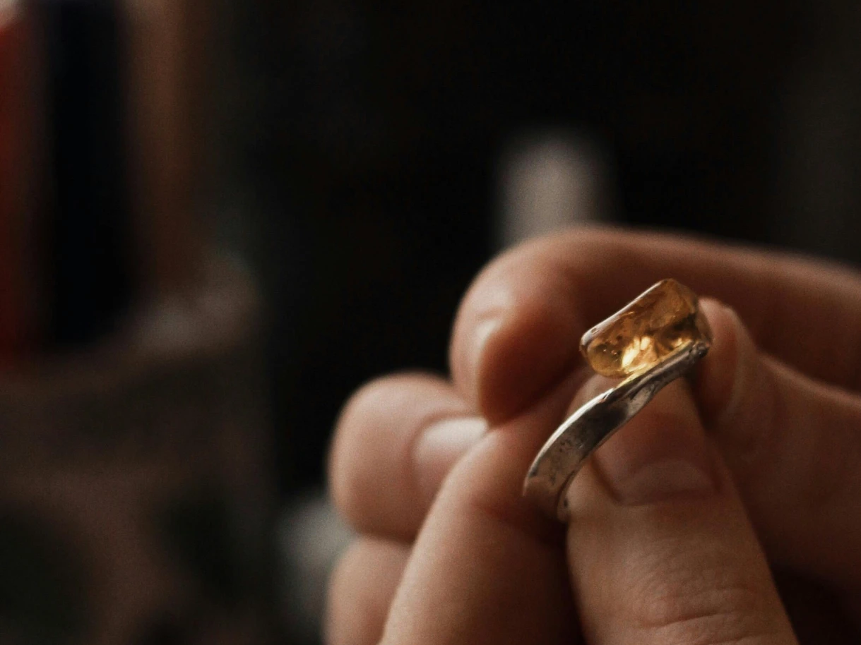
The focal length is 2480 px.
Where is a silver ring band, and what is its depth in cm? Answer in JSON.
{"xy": [600, 428], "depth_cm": 22.3}
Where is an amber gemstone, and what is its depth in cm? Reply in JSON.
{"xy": [645, 331], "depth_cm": 22.4}
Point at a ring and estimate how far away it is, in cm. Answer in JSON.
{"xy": [642, 373], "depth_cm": 21.9}
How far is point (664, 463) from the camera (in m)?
0.232
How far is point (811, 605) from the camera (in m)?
0.291
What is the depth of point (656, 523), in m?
0.229
